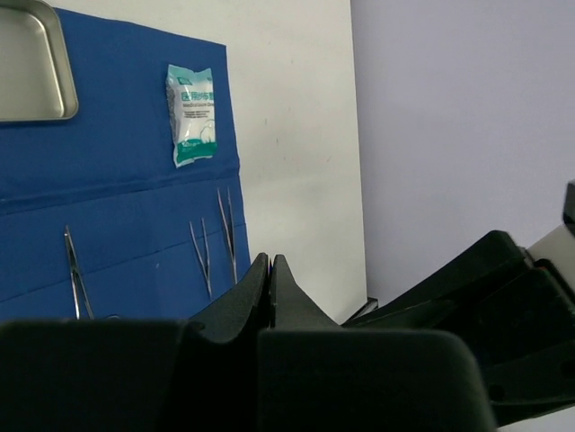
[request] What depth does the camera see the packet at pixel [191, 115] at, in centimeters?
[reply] 37.5 centimeters.
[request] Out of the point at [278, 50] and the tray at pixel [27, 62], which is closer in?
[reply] The tray at pixel [27, 62].
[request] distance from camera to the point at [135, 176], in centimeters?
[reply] 35.6 centimeters.
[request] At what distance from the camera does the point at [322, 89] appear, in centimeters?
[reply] 62.2 centimeters.
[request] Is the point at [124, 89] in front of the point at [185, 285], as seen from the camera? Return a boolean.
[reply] True
